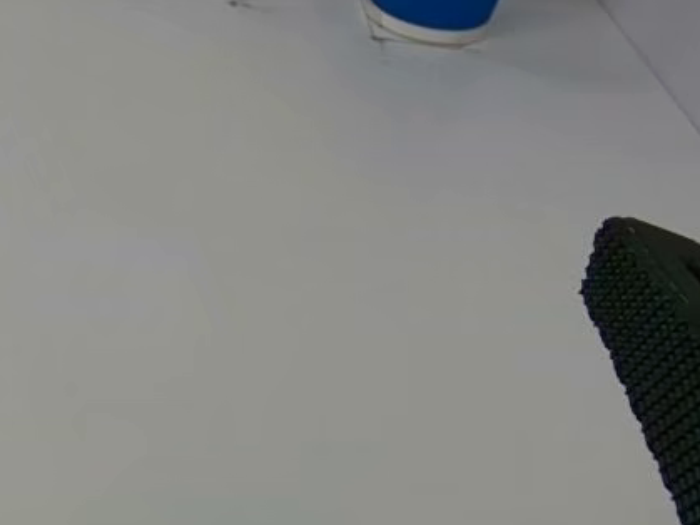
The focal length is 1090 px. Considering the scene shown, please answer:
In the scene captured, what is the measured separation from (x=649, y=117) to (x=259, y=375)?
26.8 centimetres

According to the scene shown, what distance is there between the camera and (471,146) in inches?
18.13

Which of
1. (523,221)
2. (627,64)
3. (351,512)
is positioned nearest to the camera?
(351,512)

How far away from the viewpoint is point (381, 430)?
1.020 ft

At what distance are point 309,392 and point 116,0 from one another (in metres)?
0.260

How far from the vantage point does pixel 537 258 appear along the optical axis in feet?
1.325

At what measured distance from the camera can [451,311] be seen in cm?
36.6

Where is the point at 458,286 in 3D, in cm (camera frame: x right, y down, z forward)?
(3.3, 0.8, 37.7)

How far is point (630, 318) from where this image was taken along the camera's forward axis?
4.99 inches

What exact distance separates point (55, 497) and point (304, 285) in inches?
4.88

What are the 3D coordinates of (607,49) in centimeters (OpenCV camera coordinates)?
(11.8, -10.2, 57.0)

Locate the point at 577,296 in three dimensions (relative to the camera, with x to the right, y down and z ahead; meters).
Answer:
(0.072, 0.012, 0.390)

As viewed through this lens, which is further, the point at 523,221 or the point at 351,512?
the point at 523,221

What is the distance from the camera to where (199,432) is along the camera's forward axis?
292 millimetres

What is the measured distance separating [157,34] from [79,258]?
172 mm

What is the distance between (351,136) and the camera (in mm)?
444

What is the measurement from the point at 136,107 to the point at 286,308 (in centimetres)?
12.5

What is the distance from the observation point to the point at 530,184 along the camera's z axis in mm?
445

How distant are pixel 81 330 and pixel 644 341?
0.219 m

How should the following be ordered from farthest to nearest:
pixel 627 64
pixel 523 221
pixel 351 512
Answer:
pixel 627 64 > pixel 523 221 > pixel 351 512

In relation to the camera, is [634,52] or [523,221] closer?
[523,221]

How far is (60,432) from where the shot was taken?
278 millimetres

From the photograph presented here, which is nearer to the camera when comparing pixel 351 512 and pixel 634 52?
pixel 351 512
